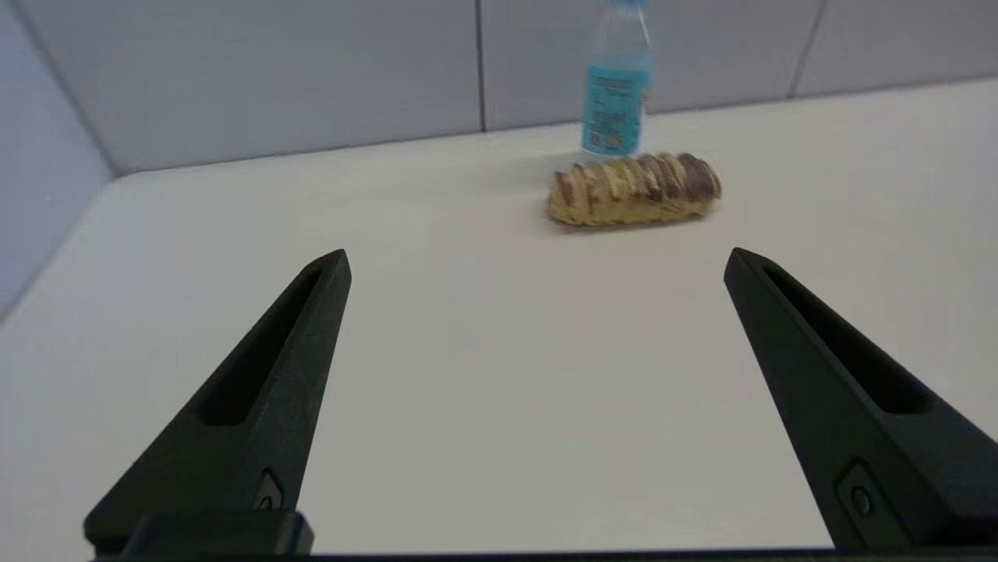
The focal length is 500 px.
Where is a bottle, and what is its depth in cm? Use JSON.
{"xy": [618, 75], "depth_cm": 44.1}
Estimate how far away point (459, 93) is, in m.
0.554
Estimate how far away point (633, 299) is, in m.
0.377
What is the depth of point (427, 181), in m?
0.508
